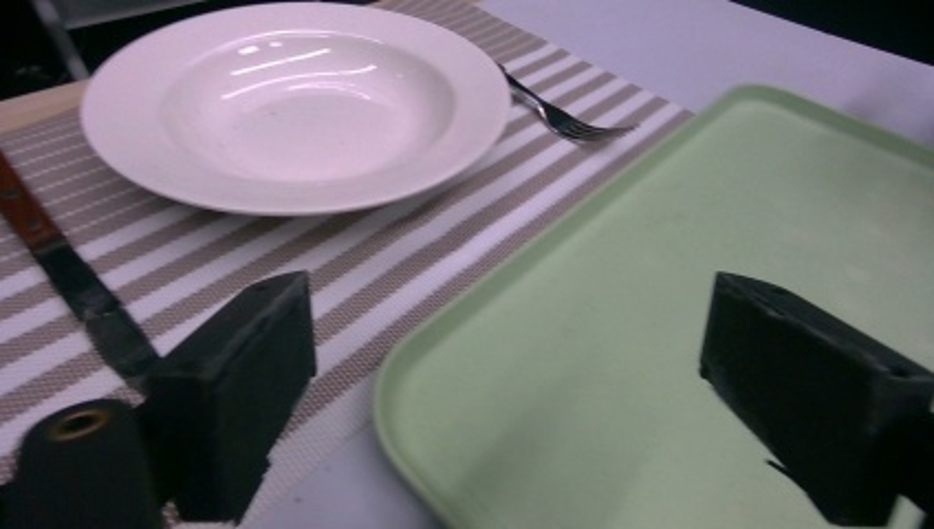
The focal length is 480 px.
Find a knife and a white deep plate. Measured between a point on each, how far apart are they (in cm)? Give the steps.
Knife: at (128, 353), depth ≈ 17.7 cm
White deep plate: at (276, 109), depth ≈ 27.9 cm
Difference across the image ≈ 12.5 cm
Depth difference = 27.9 - 17.7 = 10.2 cm
Distance = √(difference across the image² + depth difference²) = √(12.5² + 10.2²) = 16.1 cm
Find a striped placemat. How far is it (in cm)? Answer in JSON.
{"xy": [391, 258], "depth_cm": 22.1}
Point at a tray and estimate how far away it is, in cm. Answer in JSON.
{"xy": [556, 424], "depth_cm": 17.3}
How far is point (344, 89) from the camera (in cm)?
29.9
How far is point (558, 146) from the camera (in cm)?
29.5
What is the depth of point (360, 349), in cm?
18.8
